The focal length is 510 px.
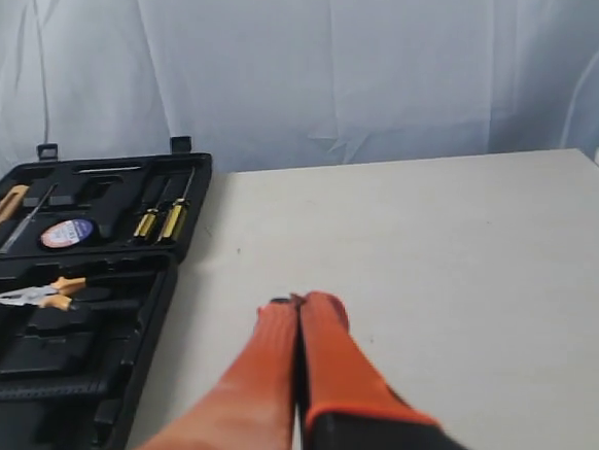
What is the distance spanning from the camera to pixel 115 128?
74.1 centimetres

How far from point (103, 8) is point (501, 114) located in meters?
0.555

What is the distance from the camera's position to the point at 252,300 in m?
0.483

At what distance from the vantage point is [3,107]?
0.729 metres

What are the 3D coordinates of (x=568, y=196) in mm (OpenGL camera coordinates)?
(311, 34, -589)

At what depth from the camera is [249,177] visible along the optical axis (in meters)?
0.684

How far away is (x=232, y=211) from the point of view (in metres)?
0.617

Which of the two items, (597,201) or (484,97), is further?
(484,97)

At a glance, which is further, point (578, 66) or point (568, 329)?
point (578, 66)

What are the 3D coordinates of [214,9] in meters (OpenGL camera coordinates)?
(-0.108, 0.274, -0.635)

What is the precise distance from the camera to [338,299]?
476mm

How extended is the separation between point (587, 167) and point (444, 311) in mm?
333

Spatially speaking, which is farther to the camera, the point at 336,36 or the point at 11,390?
the point at 336,36

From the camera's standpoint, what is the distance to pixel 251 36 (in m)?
0.656

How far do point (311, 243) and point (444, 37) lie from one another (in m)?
0.332

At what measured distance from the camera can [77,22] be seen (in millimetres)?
652

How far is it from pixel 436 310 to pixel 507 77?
0.391 meters
